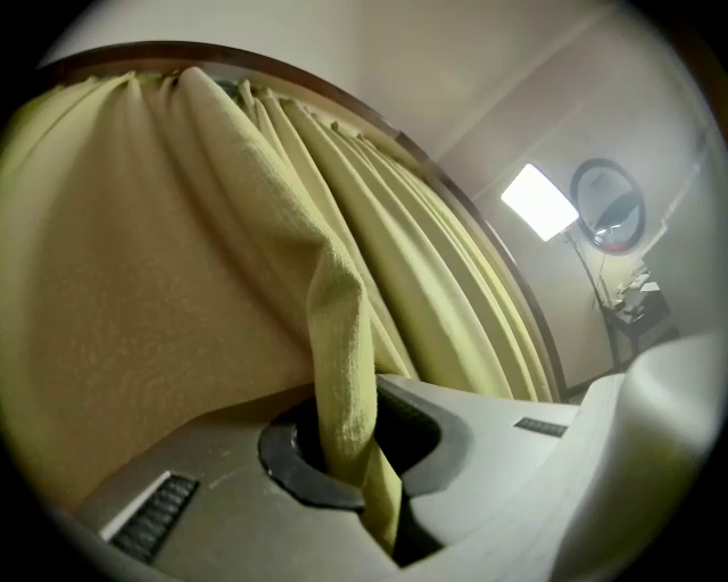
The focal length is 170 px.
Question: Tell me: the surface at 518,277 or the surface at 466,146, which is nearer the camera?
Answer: the surface at 518,277

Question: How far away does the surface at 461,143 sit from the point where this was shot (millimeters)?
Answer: 1280 millimeters

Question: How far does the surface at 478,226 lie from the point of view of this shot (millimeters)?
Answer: 982 millimeters

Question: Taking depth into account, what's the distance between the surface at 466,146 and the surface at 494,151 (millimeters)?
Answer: 278 millimeters

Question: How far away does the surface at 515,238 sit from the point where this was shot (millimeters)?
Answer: 1043 millimeters

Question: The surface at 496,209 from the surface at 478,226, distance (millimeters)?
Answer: 493 millimeters

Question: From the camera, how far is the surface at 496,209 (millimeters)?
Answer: 1168 millimeters

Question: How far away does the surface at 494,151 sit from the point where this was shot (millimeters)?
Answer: 1137 millimeters

